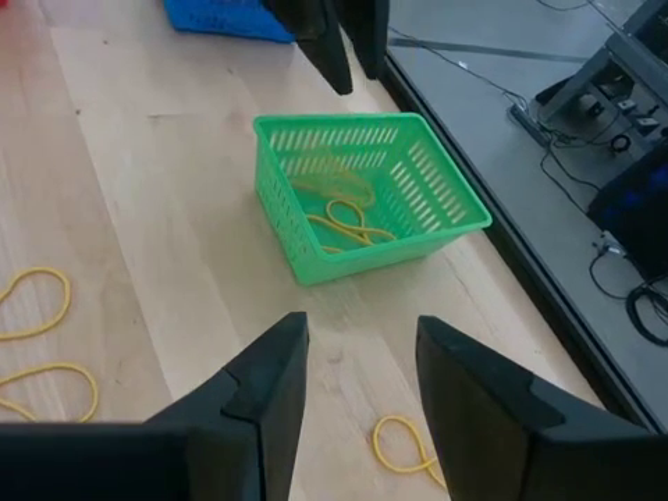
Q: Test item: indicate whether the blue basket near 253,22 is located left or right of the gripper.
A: left
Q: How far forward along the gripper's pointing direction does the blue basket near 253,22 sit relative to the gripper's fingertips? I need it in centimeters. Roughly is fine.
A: 37cm
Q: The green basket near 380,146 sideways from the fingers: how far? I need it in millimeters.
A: right: 37mm
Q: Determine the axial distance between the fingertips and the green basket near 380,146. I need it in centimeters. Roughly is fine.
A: 28cm
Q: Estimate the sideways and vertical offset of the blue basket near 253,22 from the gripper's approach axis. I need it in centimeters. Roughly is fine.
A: left: 7cm, up: 11cm
